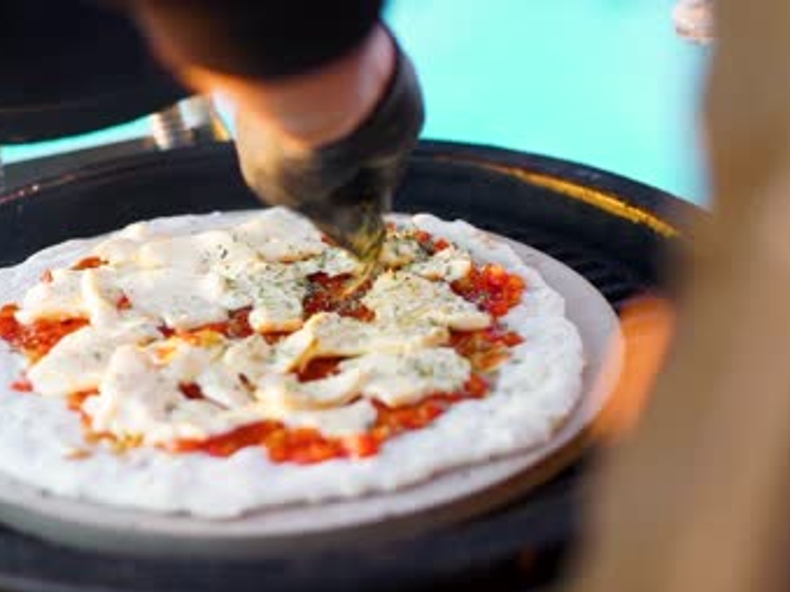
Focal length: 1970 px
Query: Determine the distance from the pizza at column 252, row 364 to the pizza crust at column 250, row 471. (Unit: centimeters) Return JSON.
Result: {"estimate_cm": 10.4}
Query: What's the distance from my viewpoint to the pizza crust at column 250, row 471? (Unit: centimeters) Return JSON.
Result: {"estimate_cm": 88.5}
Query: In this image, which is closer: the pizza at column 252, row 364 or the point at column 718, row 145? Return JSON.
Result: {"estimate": "point at column 718, row 145"}
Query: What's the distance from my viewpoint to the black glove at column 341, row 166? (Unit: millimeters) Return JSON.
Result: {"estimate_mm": 846}
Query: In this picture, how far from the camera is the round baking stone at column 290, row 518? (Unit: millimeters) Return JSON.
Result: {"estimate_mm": 865}
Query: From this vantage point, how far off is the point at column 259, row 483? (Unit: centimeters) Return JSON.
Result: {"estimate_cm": 87.4}
